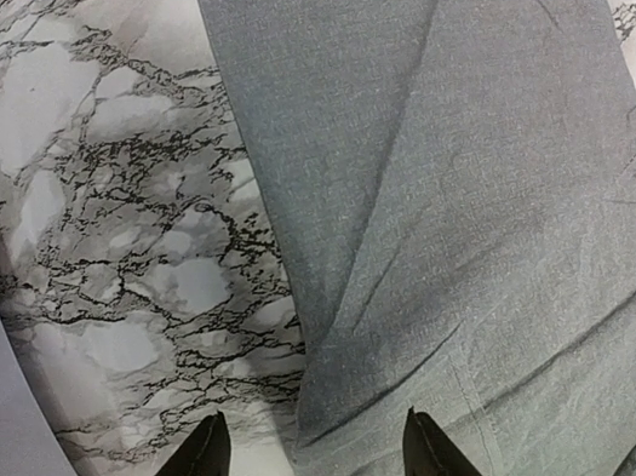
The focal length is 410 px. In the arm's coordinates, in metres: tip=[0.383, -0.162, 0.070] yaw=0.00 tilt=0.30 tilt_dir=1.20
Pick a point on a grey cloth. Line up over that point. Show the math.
Grey cloth: at (479, 199)
Where the gripper would land: (299, 335)
Offset right in the image ≈ 0.072 m
Offset up in the image ≈ 0.052 m
Image right, in the arm's axes = (cos(yaw), sin(yaw)) = (cos(0.00), sin(0.00)) = (1.000, 0.000)
Image up, in the arm's axes = (-sin(yaw), cos(yaw)) = (0.000, 1.000)
Move = offset right * image right + offset up * image up = 0.072 * (1.000, 0.000) + 0.052 * (0.000, 1.000) = (0.072, 0.052) m
New position = tip + move = (0.383, -0.162) + (0.072, 0.052) = (0.455, -0.110) m
Length of the move = sqrt(0.072^2 + 0.052^2) = 0.089 m
Lined up before moving (within 0.02 m)? 0.089 >= 0.02, so no
